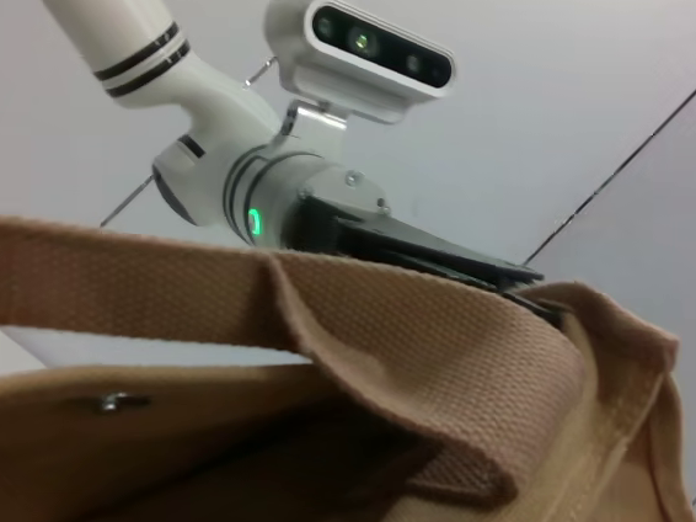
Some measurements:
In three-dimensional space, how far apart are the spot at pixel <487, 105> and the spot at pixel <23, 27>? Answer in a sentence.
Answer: The spot at pixel <487, 105> and the spot at pixel <23, 27> are 51 centimeters apart.
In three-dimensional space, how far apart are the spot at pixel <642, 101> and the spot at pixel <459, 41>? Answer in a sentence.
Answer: The spot at pixel <642, 101> and the spot at pixel <459, 41> are 25 centimeters apart.
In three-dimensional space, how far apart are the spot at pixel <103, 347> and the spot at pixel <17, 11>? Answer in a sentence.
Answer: The spot at pixel <103, 347> and the spot at pixel <17, 11> are 36 centimeters apart.
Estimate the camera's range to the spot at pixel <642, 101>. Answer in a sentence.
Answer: In this image, the depth of the spot at pixel <642, 101> is roughly 92 centimeters.
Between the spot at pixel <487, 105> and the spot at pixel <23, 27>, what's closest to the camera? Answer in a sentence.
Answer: Of the spot at pixel <487, 105> and the spot at pixel <23, 27>, the camera is closer to the spot at pixel <23, 27>.
